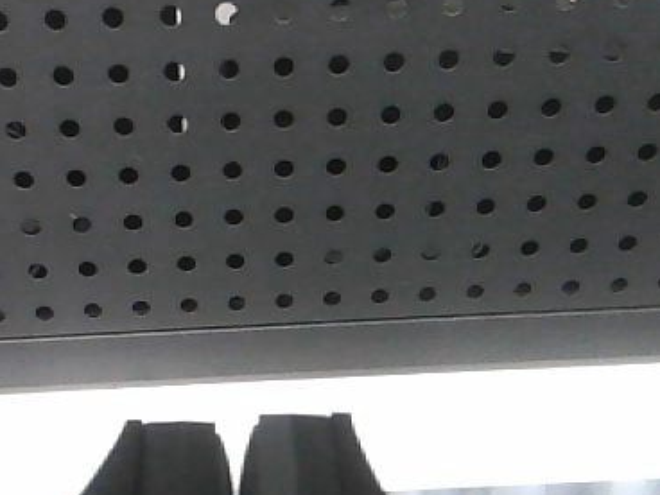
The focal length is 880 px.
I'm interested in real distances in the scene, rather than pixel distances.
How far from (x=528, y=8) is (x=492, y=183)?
0.176ft

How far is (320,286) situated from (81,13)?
114 mm

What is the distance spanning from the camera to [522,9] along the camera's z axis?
25.9 centimetres

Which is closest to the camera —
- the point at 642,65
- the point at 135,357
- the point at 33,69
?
the point at 33,69

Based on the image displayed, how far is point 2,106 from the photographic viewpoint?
25.1 centimetres

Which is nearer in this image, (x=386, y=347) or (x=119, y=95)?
(x=119, y=95)

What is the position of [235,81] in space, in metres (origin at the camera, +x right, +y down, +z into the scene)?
(-0.027, -0.049, 0.256)

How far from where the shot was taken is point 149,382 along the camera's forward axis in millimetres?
303

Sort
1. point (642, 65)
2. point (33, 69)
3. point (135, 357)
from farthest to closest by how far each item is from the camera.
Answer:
point (135, 357) > point (642, 65) > point (33, 69)

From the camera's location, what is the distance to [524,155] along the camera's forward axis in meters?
0.279

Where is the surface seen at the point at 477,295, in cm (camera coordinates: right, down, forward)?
(4.9, 1.6, 30.5)

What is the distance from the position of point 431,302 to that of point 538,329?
0.040 metres

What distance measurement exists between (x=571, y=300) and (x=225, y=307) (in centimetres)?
11.6

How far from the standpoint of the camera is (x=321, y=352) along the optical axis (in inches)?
12.04

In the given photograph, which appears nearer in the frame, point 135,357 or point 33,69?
point 33,69

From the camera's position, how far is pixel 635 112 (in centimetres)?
27.8

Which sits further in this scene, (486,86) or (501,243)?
(501,243)

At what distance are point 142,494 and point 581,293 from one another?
9.39 inches

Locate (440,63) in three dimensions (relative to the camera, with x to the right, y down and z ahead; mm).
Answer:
(32, -54, 264)

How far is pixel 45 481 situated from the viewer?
0.283m

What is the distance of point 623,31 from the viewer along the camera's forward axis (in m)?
0.267

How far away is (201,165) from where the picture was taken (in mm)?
267

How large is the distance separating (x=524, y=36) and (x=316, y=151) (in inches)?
2.66
